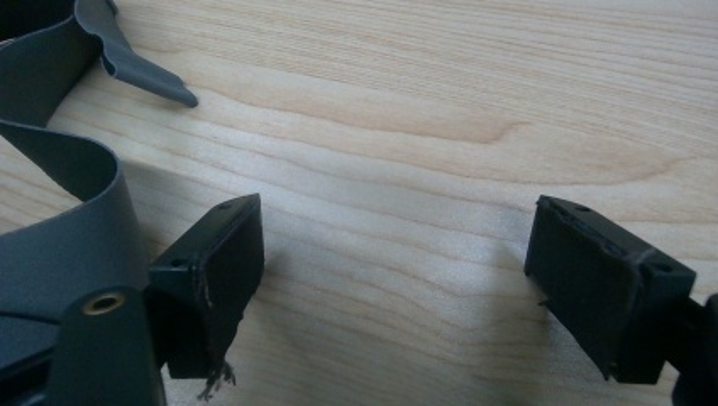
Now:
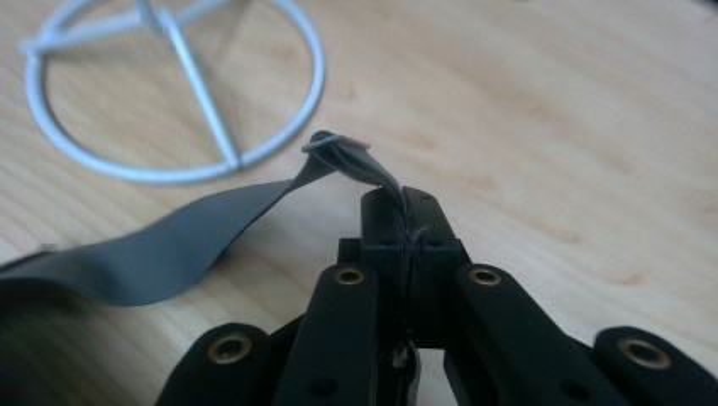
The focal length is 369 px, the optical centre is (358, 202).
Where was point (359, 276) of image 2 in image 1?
on the gripper
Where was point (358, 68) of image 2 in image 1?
out of view
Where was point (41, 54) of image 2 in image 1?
out of view
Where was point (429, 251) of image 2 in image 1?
on the gripper
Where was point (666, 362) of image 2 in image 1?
on the gripper
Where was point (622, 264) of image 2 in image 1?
out of view
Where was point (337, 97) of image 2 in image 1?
out of view
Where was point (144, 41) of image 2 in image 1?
out of view
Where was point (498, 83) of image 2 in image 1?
out of view
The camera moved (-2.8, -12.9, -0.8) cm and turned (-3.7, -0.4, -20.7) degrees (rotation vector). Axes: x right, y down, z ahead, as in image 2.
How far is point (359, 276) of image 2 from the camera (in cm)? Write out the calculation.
In image 1: it moves with the camera, so can't triangulate
Estimated depth ≈ 7.3 cm
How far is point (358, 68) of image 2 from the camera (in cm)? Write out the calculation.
In image 1: out of view, so can't triangulate
Estimated depth ≈ 20.2 cm
